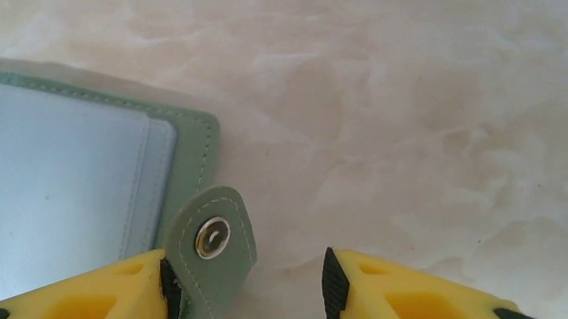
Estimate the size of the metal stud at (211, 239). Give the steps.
Real size ≈ 1.0 cm
Endpoints: (203, 257), (222, 218)
Size in pixels = √((222 − 203)² + (257 − 218)²) = 43 px
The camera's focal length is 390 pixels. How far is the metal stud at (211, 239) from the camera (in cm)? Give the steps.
Depth = focal length × real size ÷ size in pixels = 390 × 1.0 ÷ 43 = 9.1 cm
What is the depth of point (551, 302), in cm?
12.4
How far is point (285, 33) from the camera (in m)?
0.126
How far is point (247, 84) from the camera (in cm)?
12.3
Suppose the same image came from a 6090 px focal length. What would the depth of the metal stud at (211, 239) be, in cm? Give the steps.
Depth = focal length × real size ÷ size in pixels = 6090 × 1.0 ÷ 43 = 141.6 cm
